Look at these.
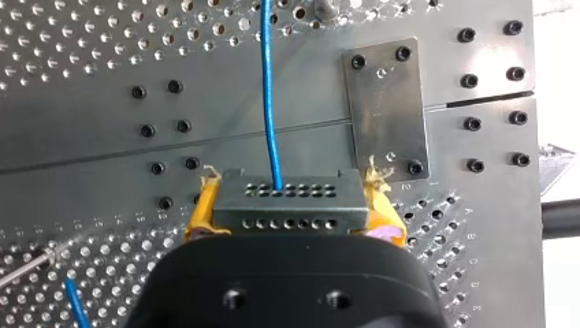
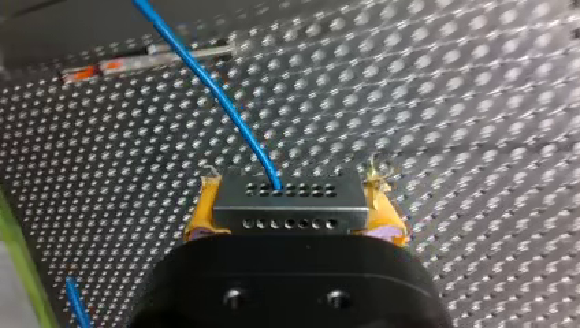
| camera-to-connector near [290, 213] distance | 0.114m |
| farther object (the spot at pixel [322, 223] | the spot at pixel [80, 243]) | the spot at pixel [80, 243] |
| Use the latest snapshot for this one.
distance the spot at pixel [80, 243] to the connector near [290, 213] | 0.492m |
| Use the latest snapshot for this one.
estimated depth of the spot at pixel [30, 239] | 0.552m |
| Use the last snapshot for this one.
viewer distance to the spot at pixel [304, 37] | 0.337m |
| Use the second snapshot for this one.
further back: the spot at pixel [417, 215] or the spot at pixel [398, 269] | the spot at pixel [417, 215] |
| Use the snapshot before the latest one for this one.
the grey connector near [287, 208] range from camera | 0.112m |
